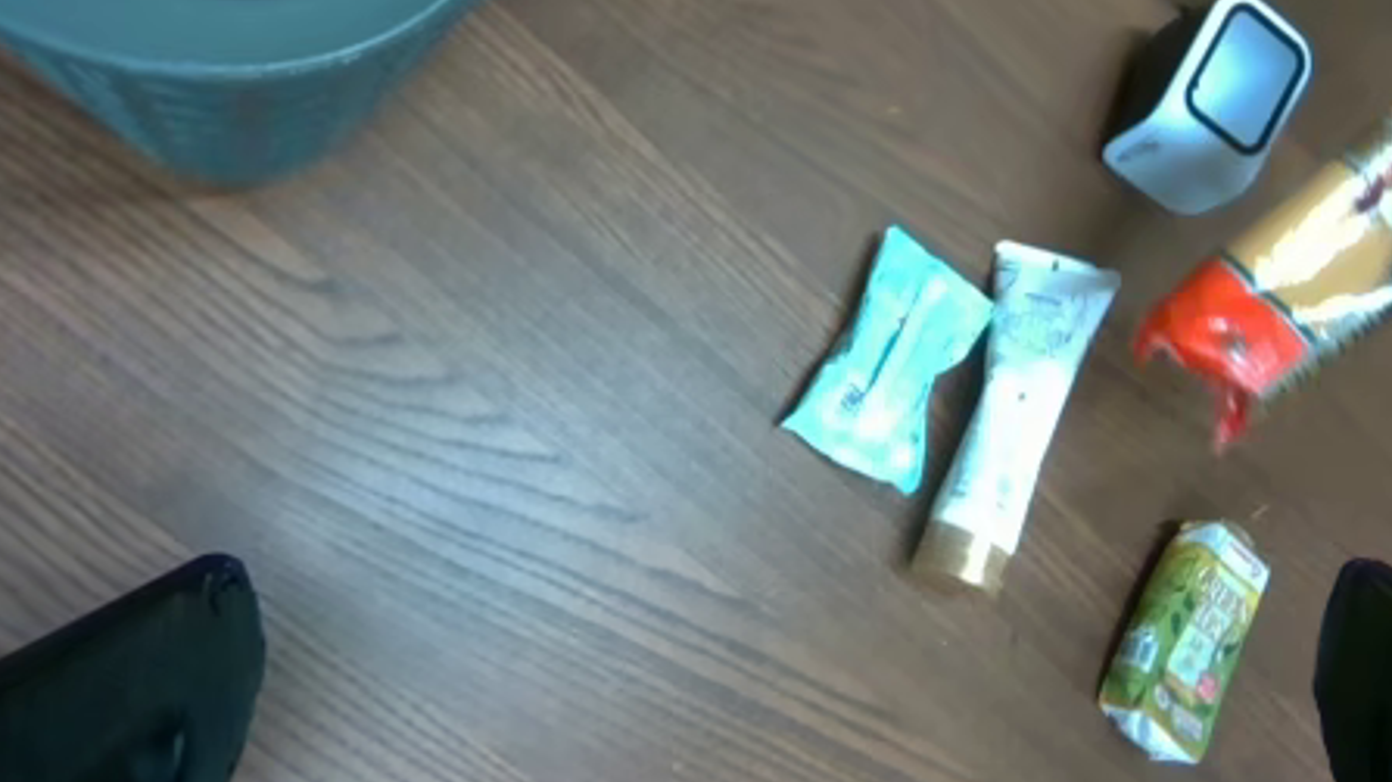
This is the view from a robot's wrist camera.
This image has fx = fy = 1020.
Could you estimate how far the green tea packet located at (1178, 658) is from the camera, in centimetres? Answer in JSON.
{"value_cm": 57.8}
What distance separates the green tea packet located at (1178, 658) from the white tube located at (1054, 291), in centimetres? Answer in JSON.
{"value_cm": 22.2}
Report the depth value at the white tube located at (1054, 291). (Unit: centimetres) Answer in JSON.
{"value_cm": 59.4}
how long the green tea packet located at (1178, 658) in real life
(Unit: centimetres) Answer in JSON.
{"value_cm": 13.9}
